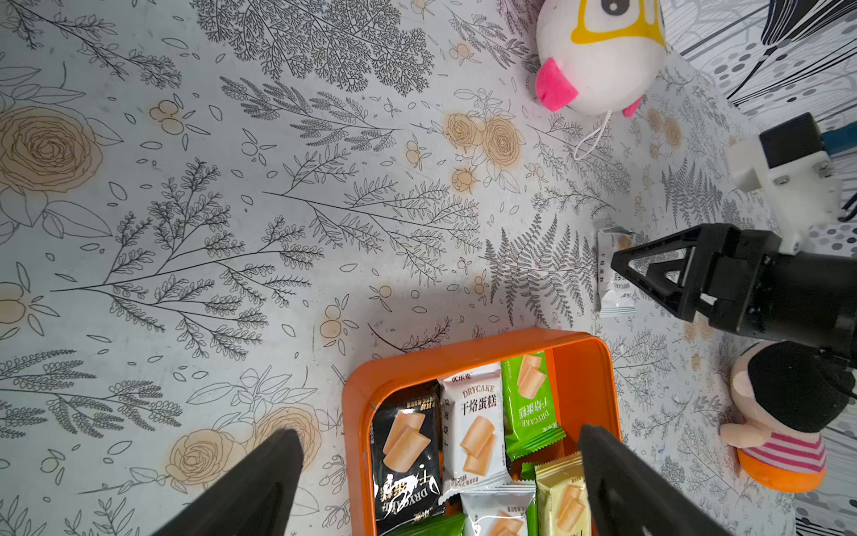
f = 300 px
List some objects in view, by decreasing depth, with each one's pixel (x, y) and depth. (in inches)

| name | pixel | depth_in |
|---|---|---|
| white plush toy | [597, 57] | 9.5 |
| green snack packet | [531, 424] | 9.2 |
| green snack packet | [527, 472] | 9.1 |
| yellow snack packet | [563, 509] | 8.8 |
| white snack packet | [491, 511] | 7.7 |
| white snack packet | [473, 449] | 7.5 |
| black snack packet | [405, 441] | 6.9 |

